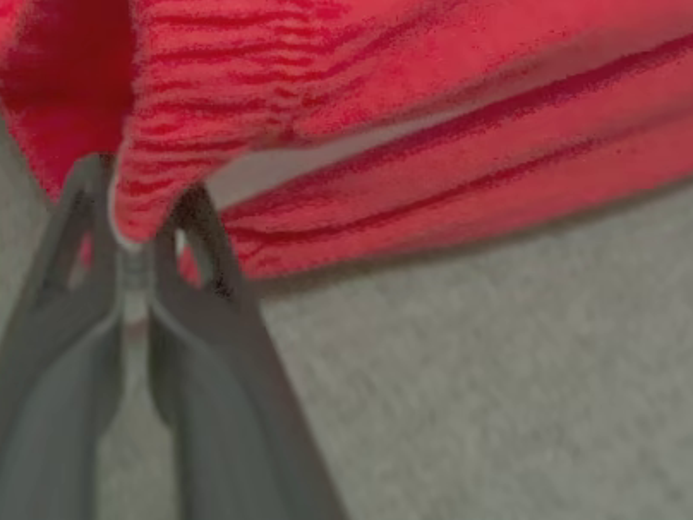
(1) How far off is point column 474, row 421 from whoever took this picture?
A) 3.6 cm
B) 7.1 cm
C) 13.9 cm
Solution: C
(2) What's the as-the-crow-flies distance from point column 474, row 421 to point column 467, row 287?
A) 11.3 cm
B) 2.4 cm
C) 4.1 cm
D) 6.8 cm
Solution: B
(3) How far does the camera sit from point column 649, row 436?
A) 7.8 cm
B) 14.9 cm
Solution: B
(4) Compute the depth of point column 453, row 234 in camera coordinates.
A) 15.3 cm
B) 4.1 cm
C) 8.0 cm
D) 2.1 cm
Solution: A
